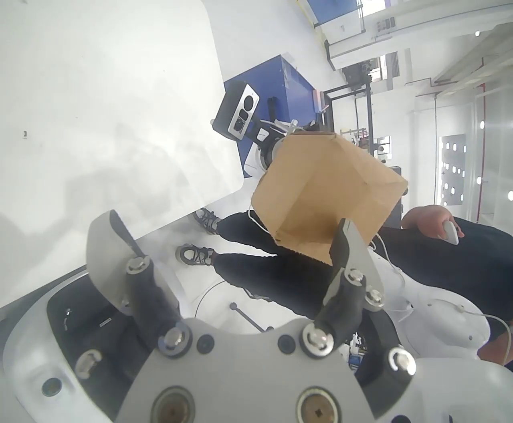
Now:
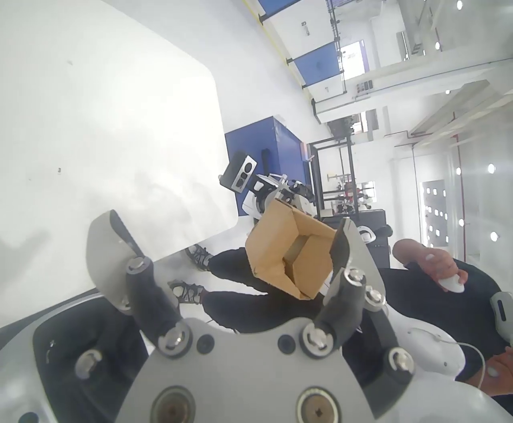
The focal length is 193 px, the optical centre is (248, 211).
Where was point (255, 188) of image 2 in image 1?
[259, 138]
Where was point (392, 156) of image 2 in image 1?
[413, 107]
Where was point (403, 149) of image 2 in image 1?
[425, 99]
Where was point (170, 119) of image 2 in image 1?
[154, 61]
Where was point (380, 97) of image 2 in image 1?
[403, 38]
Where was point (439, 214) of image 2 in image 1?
[456, 171]
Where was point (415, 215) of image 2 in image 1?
[432, 172]
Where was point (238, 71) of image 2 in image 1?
[238, 7]
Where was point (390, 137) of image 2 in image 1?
[412, 85]
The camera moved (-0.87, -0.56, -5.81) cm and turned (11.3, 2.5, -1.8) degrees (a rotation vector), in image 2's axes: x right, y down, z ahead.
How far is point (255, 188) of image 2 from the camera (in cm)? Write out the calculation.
In image 1: (259, 138)
Lens distortion: small
With the camera's turn undone = (259, 138) rotated by (-11.3, -2.5, 1.8) degrees = (252, 179)
Parallax in y = 179 - 188 = -9 px, too small to triangulate
Depth ≈ 39.5 cm
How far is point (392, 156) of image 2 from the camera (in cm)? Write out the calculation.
In image 1: (413, 107)
Lens distortion: too large to triangulate
Depth ≈ 615.5 cm
